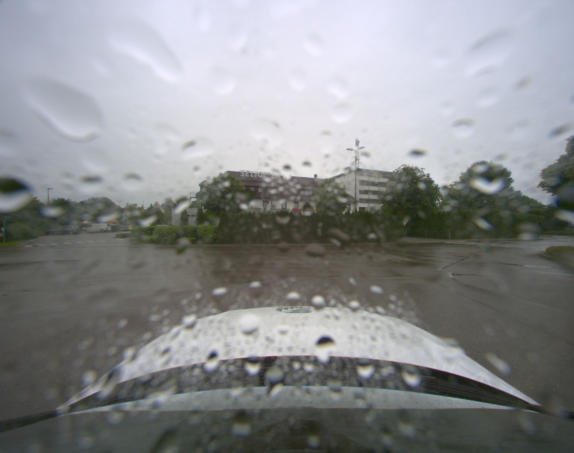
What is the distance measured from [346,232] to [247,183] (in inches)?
1100

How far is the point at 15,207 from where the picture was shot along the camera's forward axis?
68.7 feet

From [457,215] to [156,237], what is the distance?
29.2 metres

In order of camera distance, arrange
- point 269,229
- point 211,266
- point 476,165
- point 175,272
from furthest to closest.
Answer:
point 476,165
point 269,229
point 211,266
point 175,272

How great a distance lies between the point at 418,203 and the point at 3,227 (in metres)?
45.6

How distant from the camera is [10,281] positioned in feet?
21.7

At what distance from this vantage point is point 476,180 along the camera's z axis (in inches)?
1251

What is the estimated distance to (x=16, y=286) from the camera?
5.91m

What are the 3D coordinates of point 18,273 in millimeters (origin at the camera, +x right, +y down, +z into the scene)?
(-10043, 1778, 7921)

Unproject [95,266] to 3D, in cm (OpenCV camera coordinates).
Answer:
(-817, 172, 896)

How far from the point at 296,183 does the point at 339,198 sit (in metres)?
27.4

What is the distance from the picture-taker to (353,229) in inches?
785

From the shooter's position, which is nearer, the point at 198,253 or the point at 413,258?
the point at 413,258

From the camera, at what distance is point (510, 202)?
95.9 ft

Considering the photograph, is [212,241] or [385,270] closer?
[385,270]

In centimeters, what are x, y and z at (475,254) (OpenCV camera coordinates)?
(997, 157, 1163)

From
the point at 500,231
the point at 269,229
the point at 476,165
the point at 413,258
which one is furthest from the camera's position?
the point at 476,165

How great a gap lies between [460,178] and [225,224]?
36942mm

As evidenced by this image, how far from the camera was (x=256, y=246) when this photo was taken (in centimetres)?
1966

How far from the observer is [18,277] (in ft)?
23.9

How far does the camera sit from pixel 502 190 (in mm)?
29507

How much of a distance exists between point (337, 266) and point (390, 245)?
10334mm

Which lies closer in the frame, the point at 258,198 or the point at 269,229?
the point at 269,229
